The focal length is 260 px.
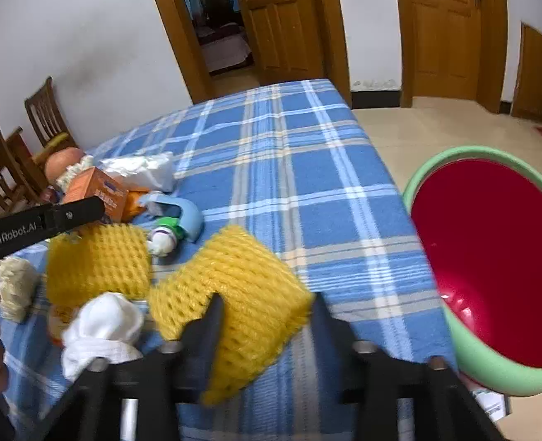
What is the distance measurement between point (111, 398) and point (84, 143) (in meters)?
2.170

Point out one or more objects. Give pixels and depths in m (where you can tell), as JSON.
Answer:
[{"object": "white wad", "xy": [104, 328], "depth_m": 0.100}, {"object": "yellow foam net", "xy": [232, 291]}]

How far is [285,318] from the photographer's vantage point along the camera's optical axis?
4.38 inches

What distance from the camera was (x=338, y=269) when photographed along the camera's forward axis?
0.138 metres

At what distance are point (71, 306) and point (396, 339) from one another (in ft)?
0.653

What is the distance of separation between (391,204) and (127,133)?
44.0cm

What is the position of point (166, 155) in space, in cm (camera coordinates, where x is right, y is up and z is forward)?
(-9.1, 5.8, 20.5)

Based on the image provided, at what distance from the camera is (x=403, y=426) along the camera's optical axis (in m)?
0.073

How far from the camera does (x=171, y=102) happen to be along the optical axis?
1.436m

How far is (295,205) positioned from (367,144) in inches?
3.79

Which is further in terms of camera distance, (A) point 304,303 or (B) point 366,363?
(A) point 304,303

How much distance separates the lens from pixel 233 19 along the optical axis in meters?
2.940

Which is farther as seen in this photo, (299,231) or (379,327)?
(299,231)

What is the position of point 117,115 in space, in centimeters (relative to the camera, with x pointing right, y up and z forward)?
(-106.4, 75.6, 143.5)

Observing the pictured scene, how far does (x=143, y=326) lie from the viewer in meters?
0.135

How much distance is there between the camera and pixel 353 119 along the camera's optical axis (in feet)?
0.806

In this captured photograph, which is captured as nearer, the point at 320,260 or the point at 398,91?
the point at 320,260

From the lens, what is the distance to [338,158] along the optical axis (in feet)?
0.670
